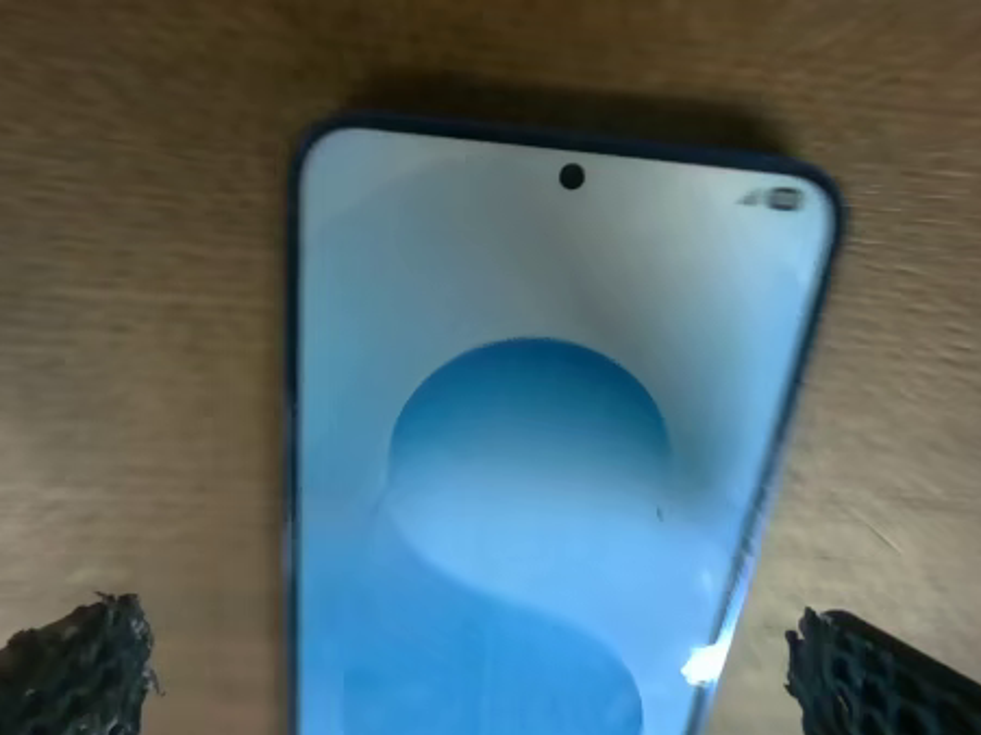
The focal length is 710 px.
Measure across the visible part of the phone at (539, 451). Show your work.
Actual span ≈ 7.8 cm
Edge pixels: (292, 449), (777, 453)
Span in pixels = √((777 - 292)² + (453 - 449)²) = 485 px
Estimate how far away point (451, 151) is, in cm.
9.4
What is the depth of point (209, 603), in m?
0.130
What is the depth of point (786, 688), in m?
0.138
